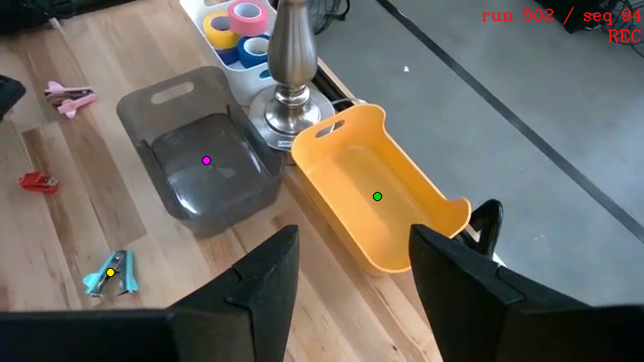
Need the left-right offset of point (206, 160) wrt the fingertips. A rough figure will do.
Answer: 18 cm to the left
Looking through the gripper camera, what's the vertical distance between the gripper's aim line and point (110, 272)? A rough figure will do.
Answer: 17 cm down
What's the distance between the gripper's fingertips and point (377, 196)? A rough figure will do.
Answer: approx. 35 cm
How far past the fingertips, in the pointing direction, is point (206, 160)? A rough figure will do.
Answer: approx. 34 cm
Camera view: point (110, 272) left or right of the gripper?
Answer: left
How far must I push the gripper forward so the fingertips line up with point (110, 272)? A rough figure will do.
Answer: approx. 21 cm
